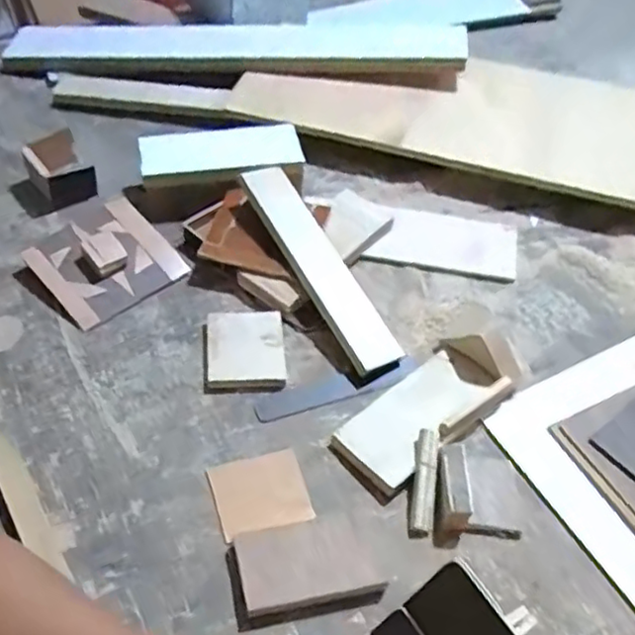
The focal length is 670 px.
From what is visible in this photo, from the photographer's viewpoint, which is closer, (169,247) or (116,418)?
(116,418)

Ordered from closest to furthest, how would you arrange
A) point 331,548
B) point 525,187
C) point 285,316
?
1. point 331,548
2. point 285,316
3. point 525,187

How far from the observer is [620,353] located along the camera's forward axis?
63.9cm

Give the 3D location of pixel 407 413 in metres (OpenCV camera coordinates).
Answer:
(0.073, 0.082, 0.553)

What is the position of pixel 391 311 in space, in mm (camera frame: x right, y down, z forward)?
(70, -3, 660)

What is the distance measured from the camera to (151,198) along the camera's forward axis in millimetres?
694

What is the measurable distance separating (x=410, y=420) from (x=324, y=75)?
487 millimetres

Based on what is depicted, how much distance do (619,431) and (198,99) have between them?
1.934 feet

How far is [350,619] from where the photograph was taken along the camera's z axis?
1.511 ft

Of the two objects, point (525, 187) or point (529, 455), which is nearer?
point (529, 455)

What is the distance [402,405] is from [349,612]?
17.8 centimetres

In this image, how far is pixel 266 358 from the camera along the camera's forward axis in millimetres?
594

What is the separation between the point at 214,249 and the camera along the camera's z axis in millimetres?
652

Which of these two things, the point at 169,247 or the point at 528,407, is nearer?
the point at 528,407

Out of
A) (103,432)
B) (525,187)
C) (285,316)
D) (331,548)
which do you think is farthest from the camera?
(525,187)

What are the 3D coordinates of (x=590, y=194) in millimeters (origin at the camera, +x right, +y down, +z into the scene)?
(288, -126, 757)

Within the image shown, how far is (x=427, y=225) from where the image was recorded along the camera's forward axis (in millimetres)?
721

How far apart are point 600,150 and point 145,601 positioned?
0.651m

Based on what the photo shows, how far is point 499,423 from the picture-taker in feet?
1.895

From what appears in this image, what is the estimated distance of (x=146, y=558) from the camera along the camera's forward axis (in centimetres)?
47.5

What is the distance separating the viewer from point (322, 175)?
760 mm

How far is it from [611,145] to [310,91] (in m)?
0.344

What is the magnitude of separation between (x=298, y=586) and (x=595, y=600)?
22.0 cm
